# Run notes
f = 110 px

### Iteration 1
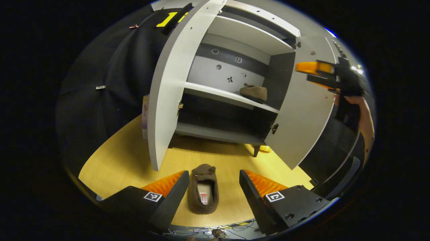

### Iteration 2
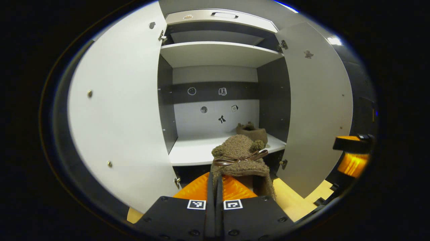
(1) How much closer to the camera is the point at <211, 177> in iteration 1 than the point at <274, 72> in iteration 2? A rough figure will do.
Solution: 8 cm

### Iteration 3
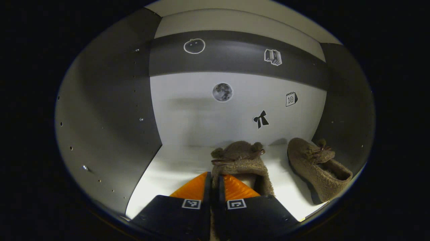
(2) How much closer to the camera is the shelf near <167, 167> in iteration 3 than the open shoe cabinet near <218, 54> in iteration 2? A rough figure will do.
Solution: 17 cm
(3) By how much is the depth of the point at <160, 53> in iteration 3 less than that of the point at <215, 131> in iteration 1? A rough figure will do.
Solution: 33 cm

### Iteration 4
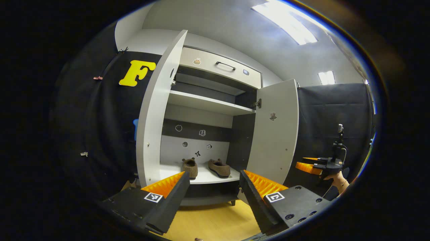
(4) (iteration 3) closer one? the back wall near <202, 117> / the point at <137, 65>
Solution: the point at <137, 65>

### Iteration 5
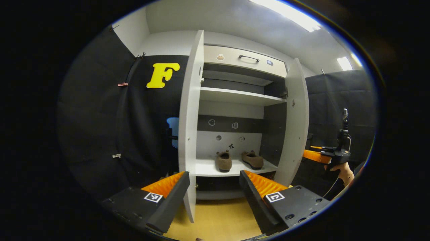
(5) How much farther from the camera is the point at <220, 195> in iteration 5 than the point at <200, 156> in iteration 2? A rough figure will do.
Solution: 11 cm
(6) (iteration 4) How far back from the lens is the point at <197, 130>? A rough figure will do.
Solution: roughly 71 cm
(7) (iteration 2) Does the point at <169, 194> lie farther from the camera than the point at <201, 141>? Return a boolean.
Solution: false
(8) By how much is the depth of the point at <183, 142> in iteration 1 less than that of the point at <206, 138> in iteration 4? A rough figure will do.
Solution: 19 cm
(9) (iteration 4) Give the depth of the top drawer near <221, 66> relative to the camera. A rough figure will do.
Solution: roughly 51 cm
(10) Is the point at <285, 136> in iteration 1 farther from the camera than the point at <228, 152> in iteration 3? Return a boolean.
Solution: true
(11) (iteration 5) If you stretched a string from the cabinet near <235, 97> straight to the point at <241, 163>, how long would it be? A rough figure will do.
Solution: roughly 46 cm
